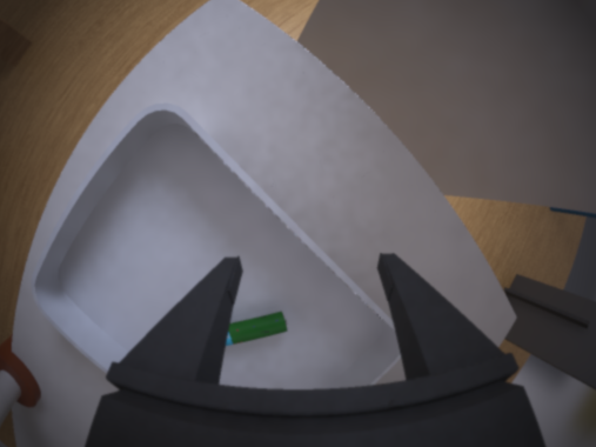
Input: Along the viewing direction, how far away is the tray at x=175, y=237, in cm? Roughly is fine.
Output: Roughly 18 centimeters
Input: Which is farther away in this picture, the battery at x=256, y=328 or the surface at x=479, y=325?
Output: The surface at x=479, y=325
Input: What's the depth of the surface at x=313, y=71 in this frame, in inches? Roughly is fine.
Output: Roughly 7 inches
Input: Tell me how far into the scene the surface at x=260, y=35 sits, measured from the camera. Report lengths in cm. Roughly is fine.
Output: Roughly 17 centimeters
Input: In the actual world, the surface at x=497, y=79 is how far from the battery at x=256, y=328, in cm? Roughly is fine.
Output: Roughly 51 centimeters
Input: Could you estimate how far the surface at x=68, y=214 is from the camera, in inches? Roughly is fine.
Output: Roughly 5 inches
